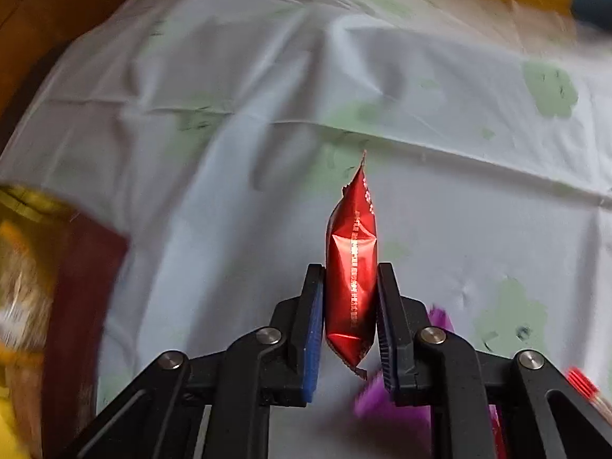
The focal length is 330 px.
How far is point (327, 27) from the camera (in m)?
0.228
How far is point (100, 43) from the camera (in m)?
0.351
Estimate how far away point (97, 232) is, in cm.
15.4
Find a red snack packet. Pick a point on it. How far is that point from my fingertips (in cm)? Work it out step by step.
Where the fingertips would meet: pixel (350, 277), depth: about 12.9 cm
Red snack packet: pixel (351, 230), depth: about 10.6 cm
Forward = object depth - fingertip depth = 10.6 - 12.9 = -2.3 cm
Right of the fingertips: about 0.0 cm
Down from the fingertips: about -2.3 cm
Total distance = sqrt(forward^2 + right^2 + down^2) = sqrt((-2.3)^2 + 0.0^2 + (-2.3)^2) = 3.3 cm
